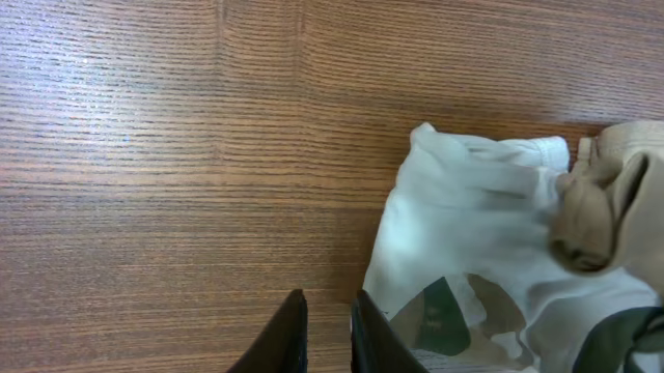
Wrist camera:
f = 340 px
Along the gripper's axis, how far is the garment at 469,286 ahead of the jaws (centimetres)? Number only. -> 6.4
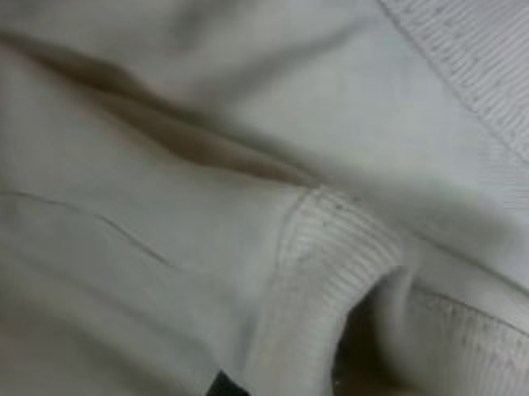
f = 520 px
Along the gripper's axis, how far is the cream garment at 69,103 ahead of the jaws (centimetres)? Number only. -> 1.9
